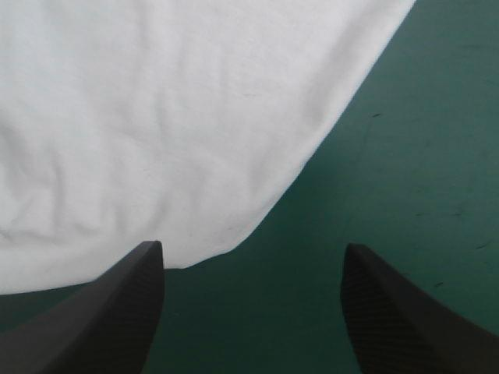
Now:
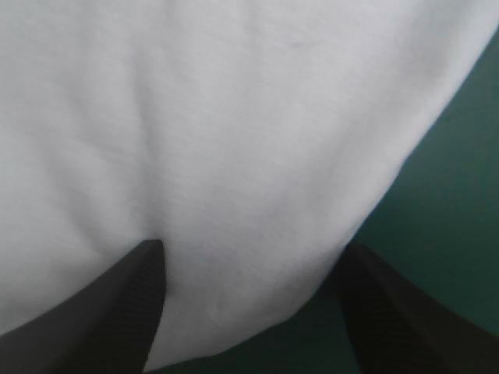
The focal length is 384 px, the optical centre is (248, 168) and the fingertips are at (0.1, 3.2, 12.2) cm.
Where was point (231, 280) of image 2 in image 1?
[198, 221]
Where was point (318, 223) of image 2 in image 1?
[252, 194]
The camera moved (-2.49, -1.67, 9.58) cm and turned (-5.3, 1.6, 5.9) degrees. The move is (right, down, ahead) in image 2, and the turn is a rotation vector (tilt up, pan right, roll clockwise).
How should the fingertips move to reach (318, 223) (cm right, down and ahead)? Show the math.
Match in image 1: (252, 194)
Lens distortion: small
Without the rotation = (252, 194) rotated by (5.3, -1.6, -5.9) degrees = (242, 159)
Disparity in x = 242 − 318 = -76 px
Pixels from centre = 242 − 248 = -6 px
Depth = (focal length × move right − pixels from centre × move ahead) ÷ disparity = (384 × (-2.49) − (-6) × 9.58) ÷ (-76) = (-956.16 − (-57.48)) ÷ (-76) = -898.68 ÷ (-76) = 11.8 cm
Right of the camera = (x − centre x) × depth ÷ focal length = (318 − 248) × 11.8 ÷ 384 = 2.2 cm
Down from the camera = (y − centre y) × depth ÷ focal length = (223 − 168) × 11.8 ÷ 384 = 1.7 cm
Offset = (right, down, depth) − fingertips = (2.2, 1.7, 11.8) − (0.1, 3.2, 12.2) = (2.1, -1.5, -0.4) cm
Would the fingertips close on that exact spot? maybe
